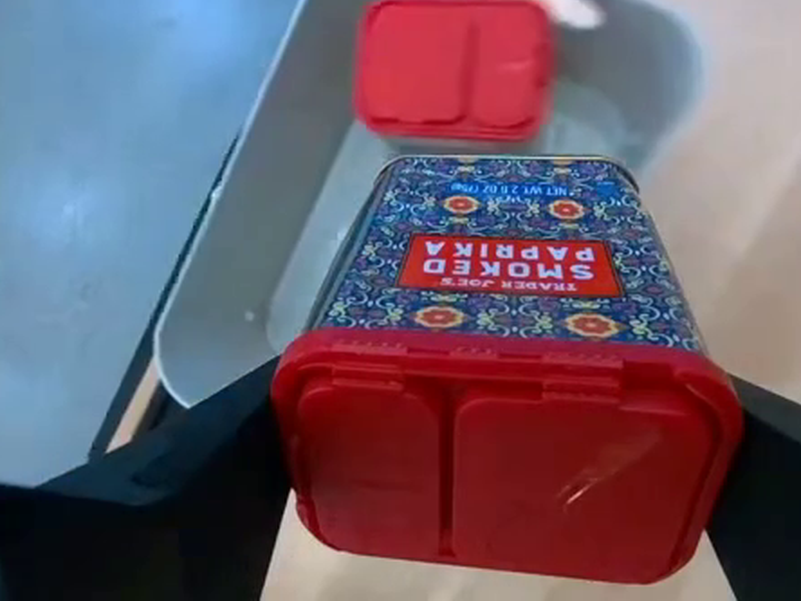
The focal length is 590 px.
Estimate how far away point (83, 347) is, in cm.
125.8
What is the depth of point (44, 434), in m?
1.28
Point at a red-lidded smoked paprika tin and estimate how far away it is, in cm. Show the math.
Pixel: (507, 403)
Edge pixels: (300, 337), (727, 383)
Span in pixels = sqrt((727 - 300)^2 + (383 - 337)^2) = 429 px
Physical span ≈ 5.8 cm
Depth = focal length * physical span / span in pixels = 590 * 5.8 / 429 = 8.0 cm
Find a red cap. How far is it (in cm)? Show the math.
Pixel: (524, 455)
Edge pixels: (283, 438), (726, 470)
Span in pixels = sqrt((726 - 283)^2 + (470 - 438)^2) = 444 px
Physical span ≈ 6.3 cm
Depth = focal length * physical span / span in pixels = 590 * 6.3 / 444 = 8.4 cm
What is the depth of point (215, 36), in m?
1.20
